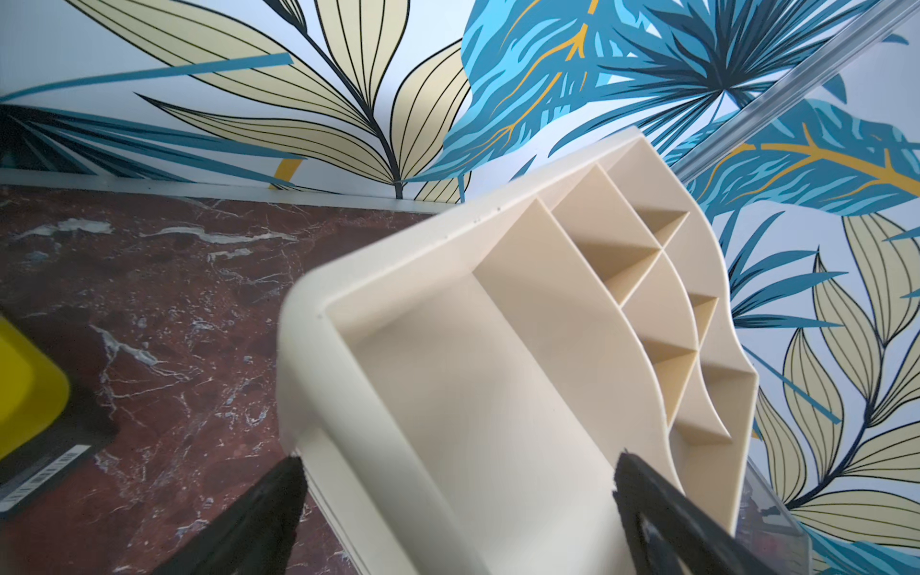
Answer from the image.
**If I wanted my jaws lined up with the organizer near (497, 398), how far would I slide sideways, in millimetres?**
right: 16 millimetres

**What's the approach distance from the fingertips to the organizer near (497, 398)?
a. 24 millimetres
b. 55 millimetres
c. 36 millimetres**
c

